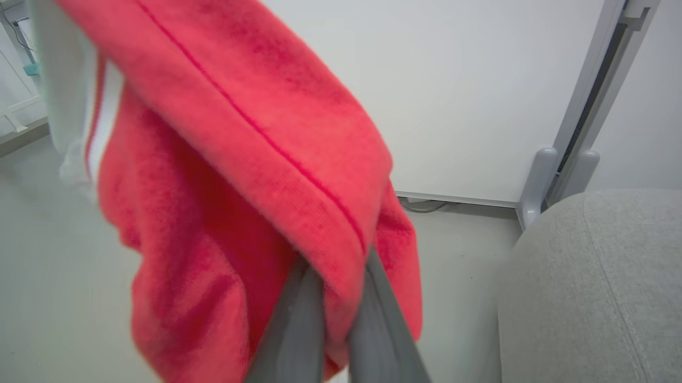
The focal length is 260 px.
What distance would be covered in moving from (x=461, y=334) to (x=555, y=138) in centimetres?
44.6

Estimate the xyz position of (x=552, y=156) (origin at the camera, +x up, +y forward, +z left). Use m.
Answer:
(0.072, 0.545, -0.459)

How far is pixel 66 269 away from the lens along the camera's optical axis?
2.509 feet

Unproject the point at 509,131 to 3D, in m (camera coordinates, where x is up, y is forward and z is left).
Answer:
(0.126, 0.546, -0.361)

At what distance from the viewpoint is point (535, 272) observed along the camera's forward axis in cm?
30.8

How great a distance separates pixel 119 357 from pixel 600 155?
1117 millimetres

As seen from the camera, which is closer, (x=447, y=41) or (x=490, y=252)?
(x=447, y=41)

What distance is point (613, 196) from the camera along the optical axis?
29.2 cm

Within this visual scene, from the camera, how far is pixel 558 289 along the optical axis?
0.259 meters

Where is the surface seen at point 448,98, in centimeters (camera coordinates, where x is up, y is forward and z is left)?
(19.2, 54.3, -22.9)

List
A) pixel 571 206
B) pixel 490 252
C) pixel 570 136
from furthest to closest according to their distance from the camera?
pixel 490 252, pixel 570 136, pixel 571 206

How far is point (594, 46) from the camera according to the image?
0.412 metres

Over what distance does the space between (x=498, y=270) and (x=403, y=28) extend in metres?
0.565

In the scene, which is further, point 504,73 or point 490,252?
point 490,252

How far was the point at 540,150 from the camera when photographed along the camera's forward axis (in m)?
0.550

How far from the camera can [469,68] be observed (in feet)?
1.627

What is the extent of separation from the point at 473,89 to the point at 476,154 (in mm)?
154

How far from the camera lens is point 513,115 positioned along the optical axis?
0.524 metres

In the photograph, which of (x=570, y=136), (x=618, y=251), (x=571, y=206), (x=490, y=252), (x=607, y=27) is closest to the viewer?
(x=618, y=251)

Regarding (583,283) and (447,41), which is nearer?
(583,283)

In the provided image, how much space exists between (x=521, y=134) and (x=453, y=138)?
0.136 metres

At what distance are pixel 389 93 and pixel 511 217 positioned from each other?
1.598ft

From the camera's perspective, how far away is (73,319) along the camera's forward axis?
627mm
